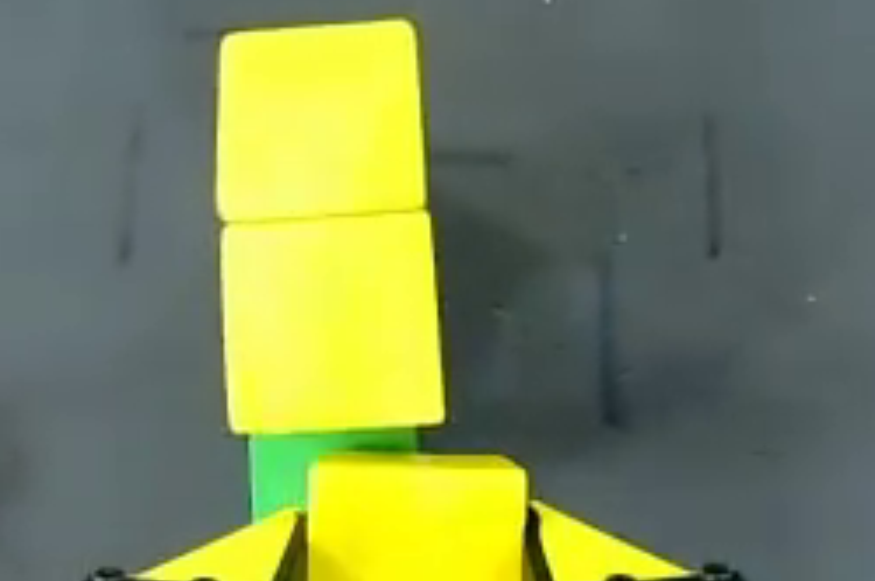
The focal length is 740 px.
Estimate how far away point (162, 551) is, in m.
0.175
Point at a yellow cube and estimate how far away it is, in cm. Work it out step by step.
Location: (320, 113)
Edges: (220, 128), (422, 114)
Span in pixels = sqrt((422 - 220)^2 + (128 - 114)^2) = 202 px
Physical span ≈ 3.0 cm
Distance from the camera = focal length * physical span / span in pixels = 740 * 3.0 / 202 = 11.0 cm
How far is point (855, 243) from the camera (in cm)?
19.5
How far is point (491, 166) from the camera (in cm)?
19.6
